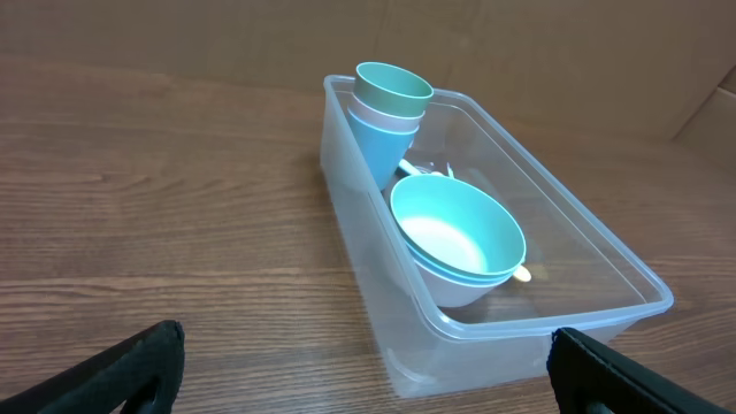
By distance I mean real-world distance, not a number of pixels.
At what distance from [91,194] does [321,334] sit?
23.5cm

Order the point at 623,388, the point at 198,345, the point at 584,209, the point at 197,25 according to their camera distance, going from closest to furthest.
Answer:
the point at 623,388, the point at 198,345, the point at 584,209, the point at 197,25

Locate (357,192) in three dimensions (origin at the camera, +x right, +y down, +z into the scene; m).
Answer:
(-0.010, -0.012, 0.294)

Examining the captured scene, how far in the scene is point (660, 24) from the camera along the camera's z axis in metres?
0.683

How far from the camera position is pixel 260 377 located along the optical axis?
0.776 ft

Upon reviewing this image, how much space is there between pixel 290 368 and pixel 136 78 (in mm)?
461

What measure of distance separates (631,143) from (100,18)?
0.986 metres

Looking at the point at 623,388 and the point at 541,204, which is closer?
the point at 623,388

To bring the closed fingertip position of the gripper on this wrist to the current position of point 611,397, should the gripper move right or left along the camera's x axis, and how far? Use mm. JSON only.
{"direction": "right", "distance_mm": 48}

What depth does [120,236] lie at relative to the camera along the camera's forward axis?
0.293 m

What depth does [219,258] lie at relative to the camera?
0.301 metres

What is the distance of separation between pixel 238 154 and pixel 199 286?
0.616 ft

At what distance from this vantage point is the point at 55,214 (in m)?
0.294

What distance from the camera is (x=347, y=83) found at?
0.397m

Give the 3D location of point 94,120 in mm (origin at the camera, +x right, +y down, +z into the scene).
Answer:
(-300, -96, 403)

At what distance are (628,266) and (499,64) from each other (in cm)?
49.0

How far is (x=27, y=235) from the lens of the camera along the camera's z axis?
27.4 cm

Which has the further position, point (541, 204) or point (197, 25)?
point (197, 25)

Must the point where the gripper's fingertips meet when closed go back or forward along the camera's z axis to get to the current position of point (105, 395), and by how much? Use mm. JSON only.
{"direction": "back", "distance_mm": 27}

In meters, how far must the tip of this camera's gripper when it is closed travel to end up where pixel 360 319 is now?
0.201

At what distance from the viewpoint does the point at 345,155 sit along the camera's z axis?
1.051 feet

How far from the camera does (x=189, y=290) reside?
27.2 centimetres

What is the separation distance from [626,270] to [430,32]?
466mm

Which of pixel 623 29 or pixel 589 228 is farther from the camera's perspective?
pixel 623 29

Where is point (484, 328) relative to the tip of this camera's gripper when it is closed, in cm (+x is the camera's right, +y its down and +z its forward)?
(5.9, 2.7, 9.2)

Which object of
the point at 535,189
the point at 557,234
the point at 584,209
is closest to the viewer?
the point at 584,209

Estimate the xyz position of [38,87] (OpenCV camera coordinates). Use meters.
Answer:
(-0.382, -0.139, 0.426)
